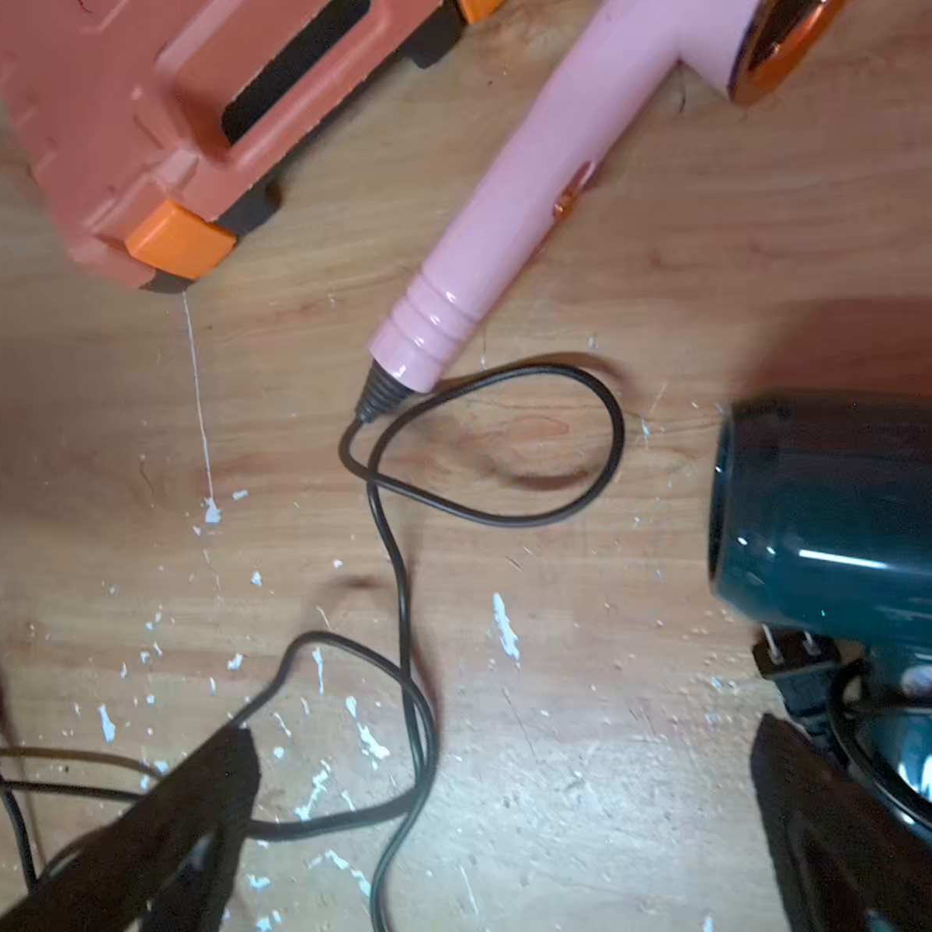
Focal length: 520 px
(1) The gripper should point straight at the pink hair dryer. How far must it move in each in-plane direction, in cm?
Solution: 6.3 centimeters right, 11.8 centimeters up
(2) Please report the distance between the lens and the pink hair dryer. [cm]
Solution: 14.2 centimeters
